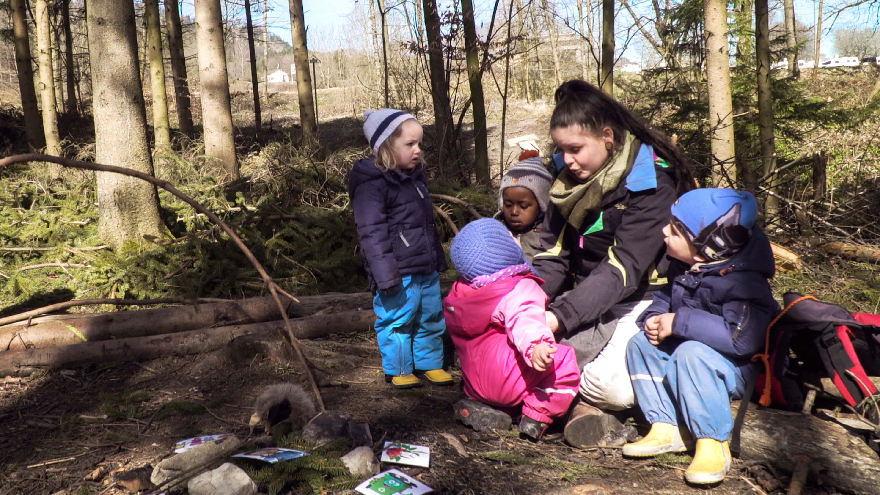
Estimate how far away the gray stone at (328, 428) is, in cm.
276.2
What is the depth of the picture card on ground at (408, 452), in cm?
266.2
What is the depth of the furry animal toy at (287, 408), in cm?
294.9
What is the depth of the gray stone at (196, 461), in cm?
249.6
